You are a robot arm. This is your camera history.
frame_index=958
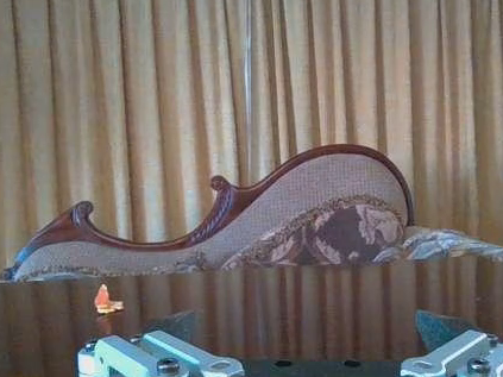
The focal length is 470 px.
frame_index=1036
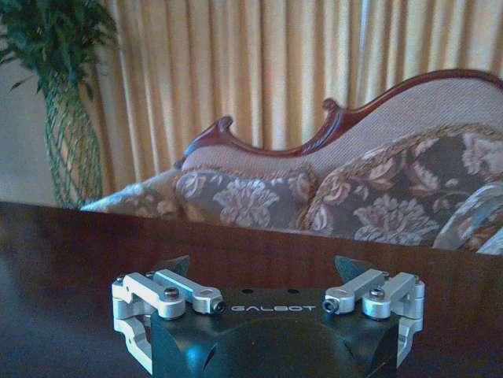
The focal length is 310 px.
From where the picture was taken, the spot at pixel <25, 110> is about 7.9 ft away.
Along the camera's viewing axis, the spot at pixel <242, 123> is 7.2 ft out.
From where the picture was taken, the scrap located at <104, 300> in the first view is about 1.8 ft away.
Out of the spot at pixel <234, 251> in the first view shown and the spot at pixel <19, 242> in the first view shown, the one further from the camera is the spot at pixel <19, 242> in the first view shown.
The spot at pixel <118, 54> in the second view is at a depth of 7.6 ft.
